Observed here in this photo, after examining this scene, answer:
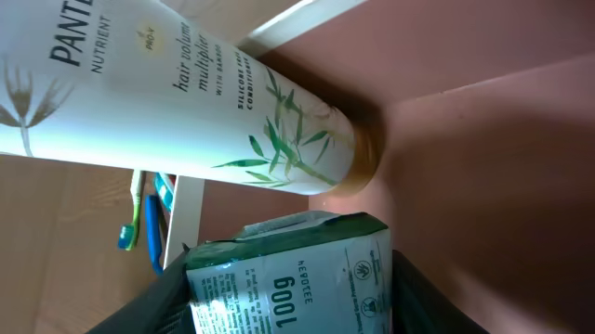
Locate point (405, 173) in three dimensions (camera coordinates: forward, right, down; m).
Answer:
(0.155, 0.057, 0.004)

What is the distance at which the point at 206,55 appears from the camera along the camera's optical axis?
0.096 metres

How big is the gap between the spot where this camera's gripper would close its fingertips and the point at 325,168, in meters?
0.057

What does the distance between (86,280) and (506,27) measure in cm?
56.8

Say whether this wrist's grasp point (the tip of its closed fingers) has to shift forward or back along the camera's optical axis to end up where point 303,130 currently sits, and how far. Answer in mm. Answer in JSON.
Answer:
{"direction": "forward", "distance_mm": 29}

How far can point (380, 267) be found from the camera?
7.1 centimetres

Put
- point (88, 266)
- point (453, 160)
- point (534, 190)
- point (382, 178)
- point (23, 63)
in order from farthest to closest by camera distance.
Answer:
point (88, 266), point (382, 178), point (453, 160), point (534, 190), point (23, 63)

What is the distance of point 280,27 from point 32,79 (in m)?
0.074

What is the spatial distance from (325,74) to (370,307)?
100 millimetres

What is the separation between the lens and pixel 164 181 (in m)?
0.311

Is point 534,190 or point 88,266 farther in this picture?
point 88,266

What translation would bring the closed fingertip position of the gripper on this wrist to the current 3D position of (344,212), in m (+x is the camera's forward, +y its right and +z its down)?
(0.080, 0.029, -0.008)

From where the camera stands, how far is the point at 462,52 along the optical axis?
11.5cm

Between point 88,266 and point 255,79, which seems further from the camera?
point 88,266

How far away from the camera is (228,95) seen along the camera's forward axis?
9.8 cm

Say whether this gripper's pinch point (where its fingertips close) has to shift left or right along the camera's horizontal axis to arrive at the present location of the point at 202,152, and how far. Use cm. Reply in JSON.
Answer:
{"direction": "left", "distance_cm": 3.0}

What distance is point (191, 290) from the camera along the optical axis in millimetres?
70

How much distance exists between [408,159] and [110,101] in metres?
0.133

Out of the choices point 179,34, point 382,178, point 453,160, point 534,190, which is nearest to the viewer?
point 179,34

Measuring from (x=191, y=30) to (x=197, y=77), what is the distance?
0.060ft

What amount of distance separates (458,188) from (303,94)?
0.082 m

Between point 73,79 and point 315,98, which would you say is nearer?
point 73,79

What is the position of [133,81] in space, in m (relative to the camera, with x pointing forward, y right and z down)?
(0.078, -0.042, -0.022)

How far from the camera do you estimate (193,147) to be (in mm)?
95

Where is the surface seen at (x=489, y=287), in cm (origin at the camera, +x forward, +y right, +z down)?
(12.1, 7.9, 4.9)

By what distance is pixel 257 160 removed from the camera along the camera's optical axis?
0.113m

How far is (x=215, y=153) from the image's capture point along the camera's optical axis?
101mm
